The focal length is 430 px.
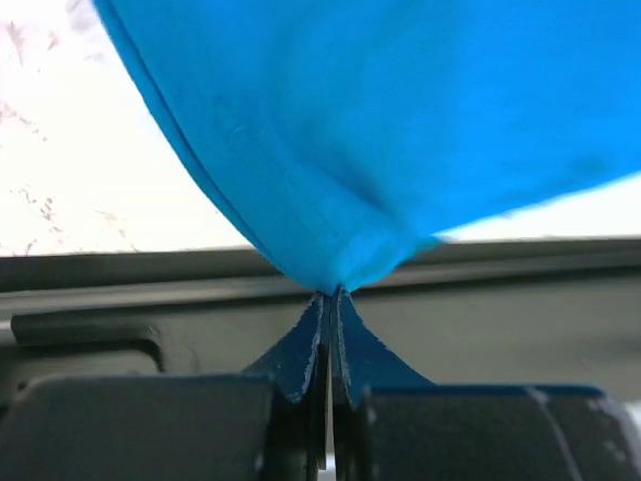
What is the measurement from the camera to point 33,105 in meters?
0.131

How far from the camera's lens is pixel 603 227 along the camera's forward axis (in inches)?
7.91

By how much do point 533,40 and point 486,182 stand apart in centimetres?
5.3

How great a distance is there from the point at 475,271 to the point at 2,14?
0.193 m

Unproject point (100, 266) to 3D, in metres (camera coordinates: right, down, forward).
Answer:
(-0.084, 0.010, 0.165)

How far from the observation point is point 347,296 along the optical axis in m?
0.136

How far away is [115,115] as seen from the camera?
5.40 inches

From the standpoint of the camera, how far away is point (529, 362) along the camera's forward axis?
0.237 m

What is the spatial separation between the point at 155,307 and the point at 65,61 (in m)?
0.095

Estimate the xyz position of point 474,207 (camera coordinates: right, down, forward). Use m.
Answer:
(0.065, -0.014, 0.180)

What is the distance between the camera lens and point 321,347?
0.309 ft

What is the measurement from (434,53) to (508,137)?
0.152ft

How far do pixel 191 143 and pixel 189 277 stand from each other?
57mm

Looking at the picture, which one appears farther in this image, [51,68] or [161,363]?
[161,363]

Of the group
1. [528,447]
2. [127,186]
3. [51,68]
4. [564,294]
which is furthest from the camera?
[564,294]

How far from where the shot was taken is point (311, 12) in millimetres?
130

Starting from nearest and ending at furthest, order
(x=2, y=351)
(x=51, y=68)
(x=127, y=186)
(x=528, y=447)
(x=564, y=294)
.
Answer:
(x=528, y=447) → (x=51, y=68) → (x=127, y=186) → (x=2, y=351) → (x=564, y=294)

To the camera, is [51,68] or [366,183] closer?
[51,68]

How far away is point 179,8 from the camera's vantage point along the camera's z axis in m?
0.124

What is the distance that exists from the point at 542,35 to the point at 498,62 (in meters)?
0.017

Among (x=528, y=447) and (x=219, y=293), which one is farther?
(x=219, y=293)

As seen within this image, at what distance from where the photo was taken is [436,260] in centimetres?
19.3

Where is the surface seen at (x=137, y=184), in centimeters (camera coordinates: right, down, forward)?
(-6.3, -1.9, 15.0)
